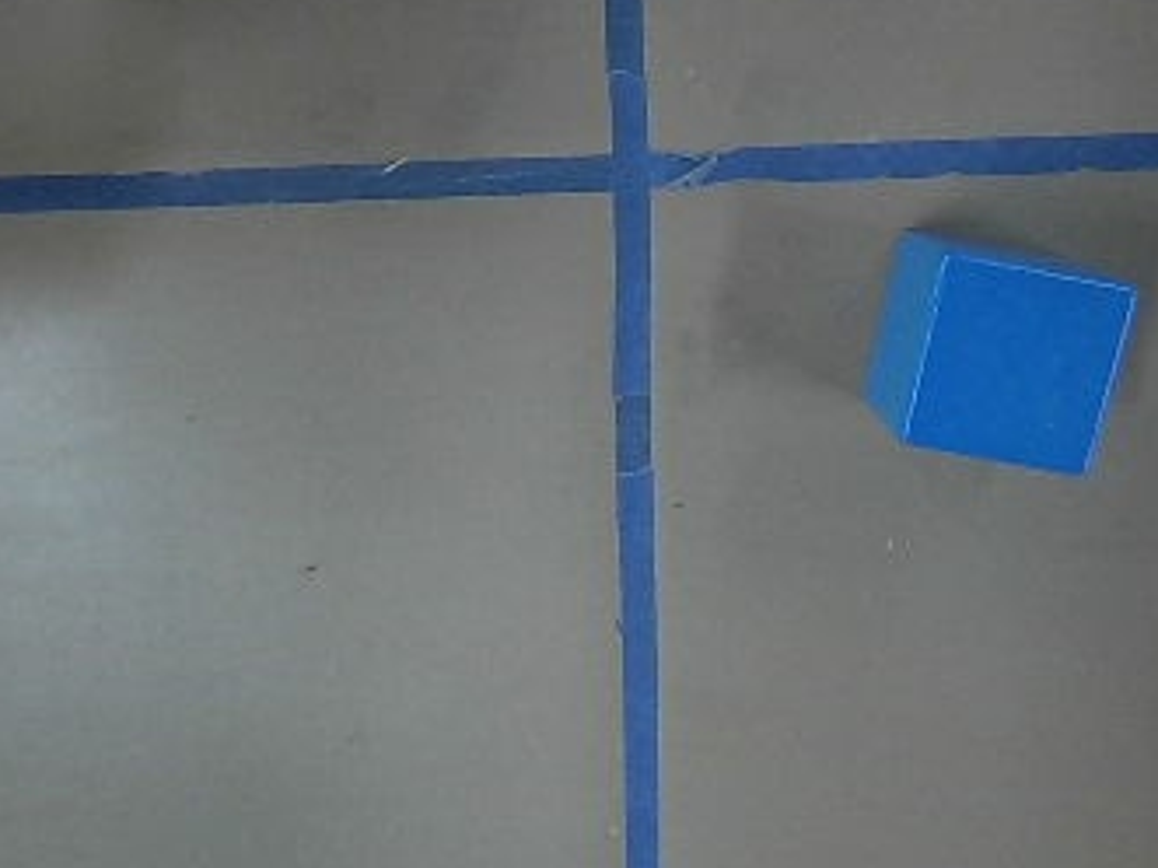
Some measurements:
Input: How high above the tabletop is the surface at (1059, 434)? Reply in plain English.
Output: Measured up from the tabletop, the surface at (1059, 434) is at 2.0 inches.
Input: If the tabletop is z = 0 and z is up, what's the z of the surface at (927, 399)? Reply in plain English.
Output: The surface at (927, 399) is 1.9 inches above the tabletop.
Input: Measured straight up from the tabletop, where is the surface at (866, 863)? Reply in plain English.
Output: Relative to the tabletop, the height of the surface at (866, 863) is 0.0 inches.
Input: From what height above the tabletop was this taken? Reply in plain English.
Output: The lens's height over the tabletop is 17.3 inches.
